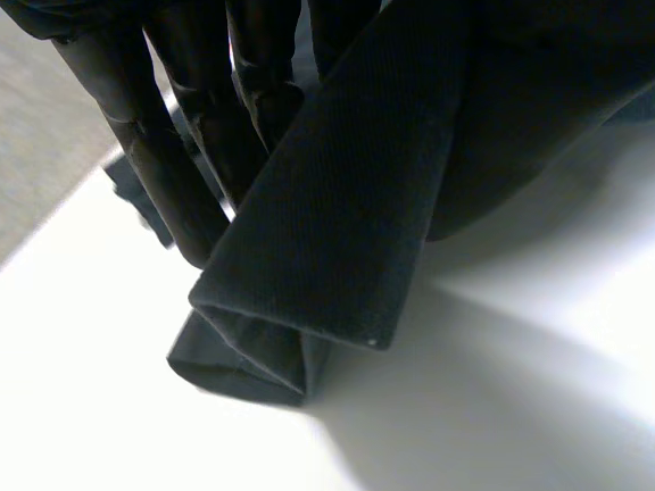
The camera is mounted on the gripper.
From where the picture was taken, the point at (5,134) is about 60.3 centimeters away.
Taking the point at (31,276) as the reference, the point at (44,183) is farther away by 14.0 centimeters.
Of the point at (279,434) and the point at (168,289), the more remote from the camera is the point at (168,289).
From the viewpoint of this photo, the point at (3,117) is 59.8 centimeters away.
The distance between the lens and the point at (596,326) is 17.9 centimeters.
Straight-line distance, the point at (3,117) to the point at (596,326): 71.7 centimeters.
